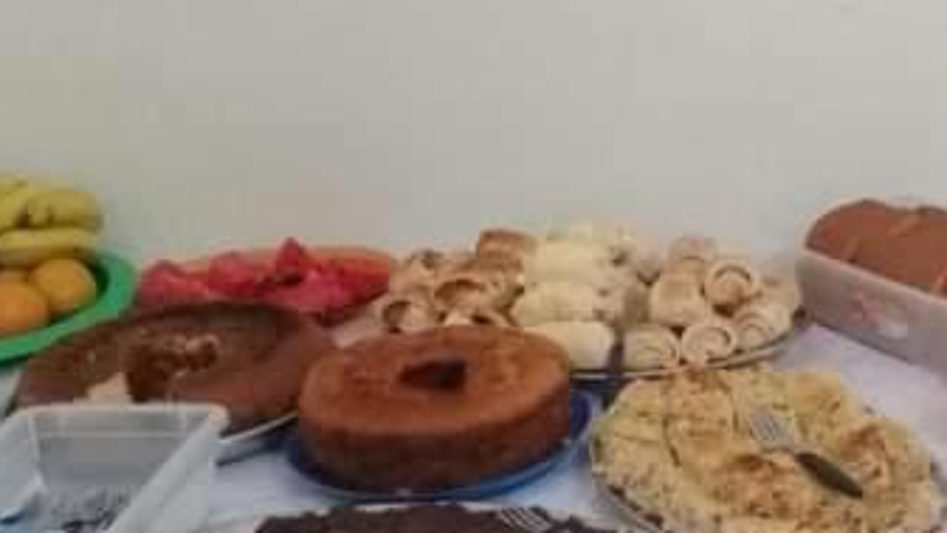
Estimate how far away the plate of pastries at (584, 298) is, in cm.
128.0
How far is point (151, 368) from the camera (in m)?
1.224
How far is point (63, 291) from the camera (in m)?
1.400
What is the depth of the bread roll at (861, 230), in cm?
134.4
